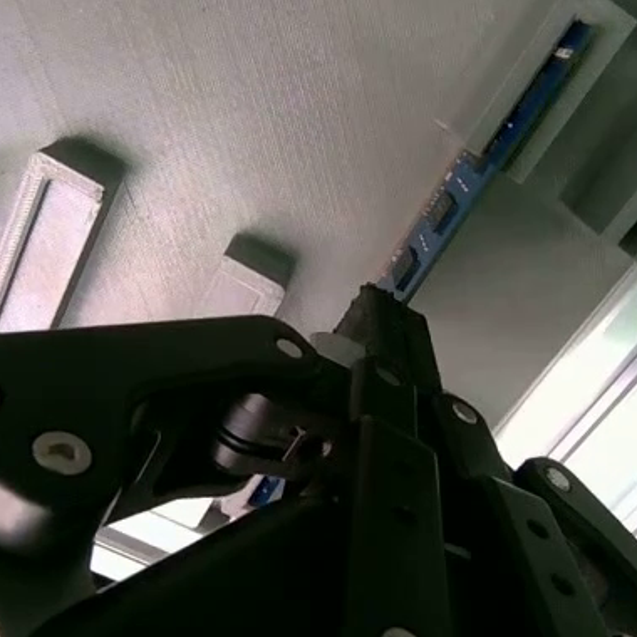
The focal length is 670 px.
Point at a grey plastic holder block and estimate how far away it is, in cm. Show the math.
Pixel: (71, 183)
Endpoints: (7, 229), (85, 258)
Apparent size = √((85 - 7)² + (258 - 229)²) = 83 px
True size ≈ 1.9 cm
Distance from the camera = focal length × true size / apparent size = 670 × 1.9 / 83 = 15.3 cm
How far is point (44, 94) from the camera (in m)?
0.152
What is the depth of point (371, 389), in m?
0.116
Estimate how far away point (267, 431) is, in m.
0.112
